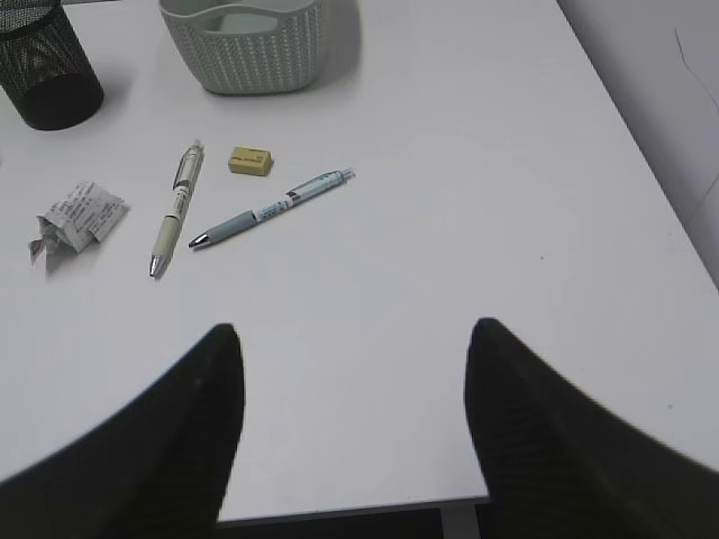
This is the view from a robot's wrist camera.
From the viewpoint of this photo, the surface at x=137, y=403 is 3.4 inches away.
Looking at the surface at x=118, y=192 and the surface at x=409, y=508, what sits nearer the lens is the surface at x=409, y=508.
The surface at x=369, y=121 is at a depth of 19.7 inches.
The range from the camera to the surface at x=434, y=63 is 21.6 inches.
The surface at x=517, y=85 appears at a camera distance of 20.5 inches.
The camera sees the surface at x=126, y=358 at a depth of 14.5 inches.
